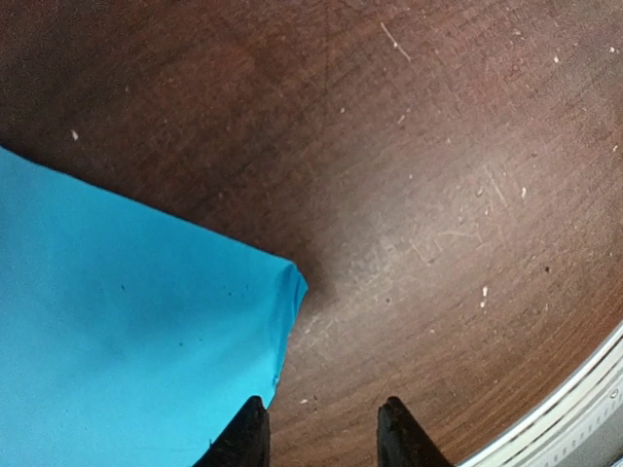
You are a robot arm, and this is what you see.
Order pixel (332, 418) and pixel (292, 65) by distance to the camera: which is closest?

pixel (292, 65)

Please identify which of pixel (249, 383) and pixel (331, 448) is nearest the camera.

pixel (249, 383)

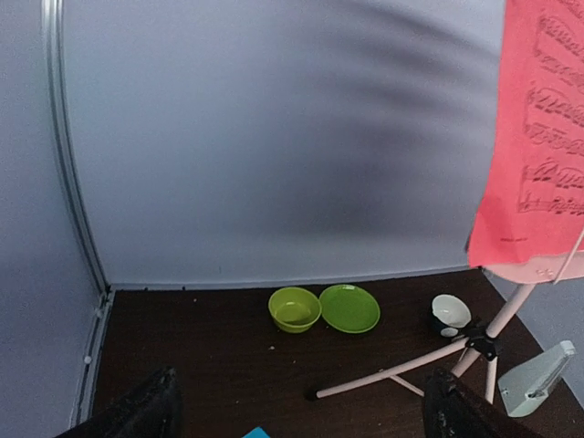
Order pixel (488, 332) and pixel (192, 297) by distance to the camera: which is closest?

pixel (488, 332)

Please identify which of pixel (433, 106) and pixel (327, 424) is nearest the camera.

pixel (327, 424)

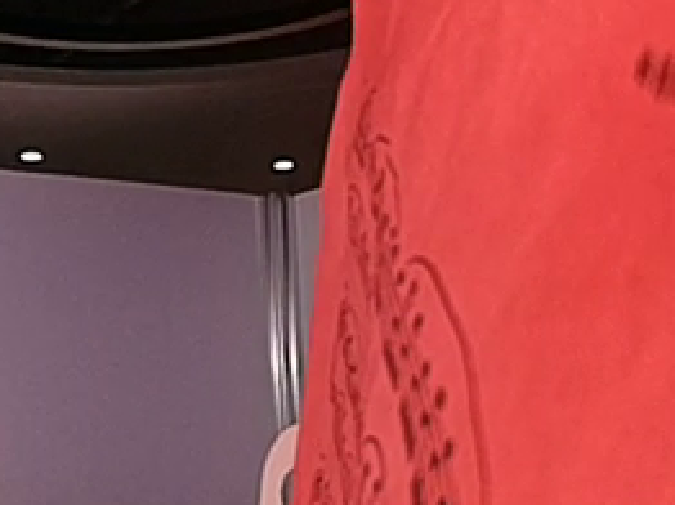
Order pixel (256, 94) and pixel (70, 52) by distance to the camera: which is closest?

pixel (70, 52)

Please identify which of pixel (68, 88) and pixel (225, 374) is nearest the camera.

pixel (225, 374)

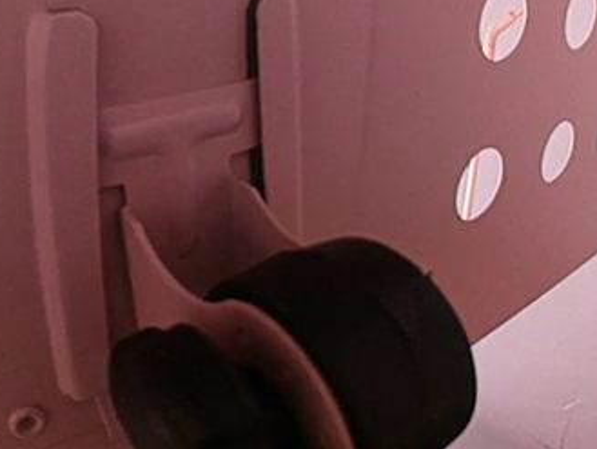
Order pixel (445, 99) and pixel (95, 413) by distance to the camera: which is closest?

pixel (95, 413)

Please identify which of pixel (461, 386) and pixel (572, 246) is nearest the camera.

pixel (461, 386)

